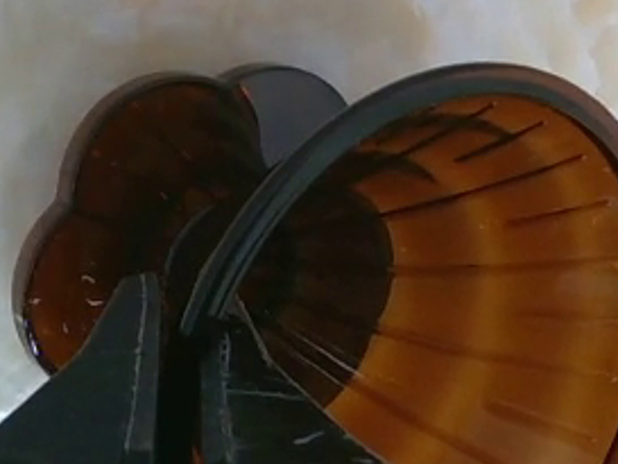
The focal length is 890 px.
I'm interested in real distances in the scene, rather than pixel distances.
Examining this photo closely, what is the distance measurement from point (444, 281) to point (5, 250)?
0.317 ft

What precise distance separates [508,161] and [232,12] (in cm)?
7.2

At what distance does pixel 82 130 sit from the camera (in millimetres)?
183

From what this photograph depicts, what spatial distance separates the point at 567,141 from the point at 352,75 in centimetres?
6.8

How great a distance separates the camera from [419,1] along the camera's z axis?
0.726 ft

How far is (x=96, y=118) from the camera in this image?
0.591ft

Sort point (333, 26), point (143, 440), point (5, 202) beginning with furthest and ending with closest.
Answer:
point (333, 26)
point (5, 202)
point (143, 440)

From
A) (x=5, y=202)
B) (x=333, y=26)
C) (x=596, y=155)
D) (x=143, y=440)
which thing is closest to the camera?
(x=143, y=440)

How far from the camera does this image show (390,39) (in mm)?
221

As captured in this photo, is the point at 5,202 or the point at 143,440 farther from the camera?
the point at 5,202

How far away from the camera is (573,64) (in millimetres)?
246

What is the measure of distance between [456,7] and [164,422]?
0.519ft

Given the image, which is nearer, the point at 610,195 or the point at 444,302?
the point at 610,195

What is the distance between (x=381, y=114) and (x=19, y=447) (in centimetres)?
7.3

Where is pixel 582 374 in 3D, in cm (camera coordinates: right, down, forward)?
(5.2, 2.7, 18.2)

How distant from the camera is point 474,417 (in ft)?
0.62

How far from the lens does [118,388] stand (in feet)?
0.32

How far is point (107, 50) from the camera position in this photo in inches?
7.52

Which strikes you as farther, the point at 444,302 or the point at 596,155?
the point at 444,302

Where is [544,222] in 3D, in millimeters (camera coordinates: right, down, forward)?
(45, -2, 180)

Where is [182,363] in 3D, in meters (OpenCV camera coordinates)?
(-0.016, 0.016, 0.109)

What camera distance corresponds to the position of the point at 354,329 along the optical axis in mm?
197
